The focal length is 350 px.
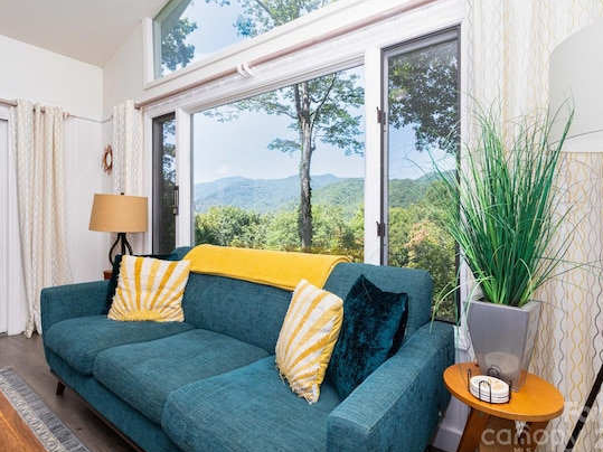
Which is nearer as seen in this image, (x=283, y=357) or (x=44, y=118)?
(x=283, y=357)

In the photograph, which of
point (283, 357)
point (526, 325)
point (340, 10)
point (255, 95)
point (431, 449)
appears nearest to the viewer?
point (526, 325)

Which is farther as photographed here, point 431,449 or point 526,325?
point 431,449

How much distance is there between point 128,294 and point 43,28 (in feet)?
9.23

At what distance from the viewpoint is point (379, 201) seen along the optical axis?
2008mm

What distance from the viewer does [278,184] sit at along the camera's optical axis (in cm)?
263

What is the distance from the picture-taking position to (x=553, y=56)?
42.8 inches

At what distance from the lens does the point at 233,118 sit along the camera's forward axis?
2.97 metres

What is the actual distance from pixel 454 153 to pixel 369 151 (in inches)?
22.1

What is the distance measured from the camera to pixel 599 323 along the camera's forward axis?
1258mm

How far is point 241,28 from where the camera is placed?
285 cm

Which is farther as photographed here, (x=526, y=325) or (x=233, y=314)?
(x=233, y=314)

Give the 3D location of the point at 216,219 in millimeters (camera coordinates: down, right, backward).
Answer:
(-52, -730, -3116)

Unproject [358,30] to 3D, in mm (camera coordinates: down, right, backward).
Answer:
(-1128, 333, -2042)

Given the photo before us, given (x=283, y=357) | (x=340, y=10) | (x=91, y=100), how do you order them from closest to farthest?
(x=283, y=357) < (x=340, y=10) < (x=91, y=100)

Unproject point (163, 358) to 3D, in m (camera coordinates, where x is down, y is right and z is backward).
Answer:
(0.60, -0.62, -1.65)

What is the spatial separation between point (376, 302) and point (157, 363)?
39.7 inches

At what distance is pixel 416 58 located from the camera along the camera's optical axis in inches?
75.9

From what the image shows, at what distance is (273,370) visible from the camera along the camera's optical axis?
1.51 meters

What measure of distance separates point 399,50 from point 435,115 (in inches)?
17.6

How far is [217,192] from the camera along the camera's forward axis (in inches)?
122

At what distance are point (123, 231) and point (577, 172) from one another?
10.3 ft

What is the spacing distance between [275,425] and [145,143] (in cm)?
324
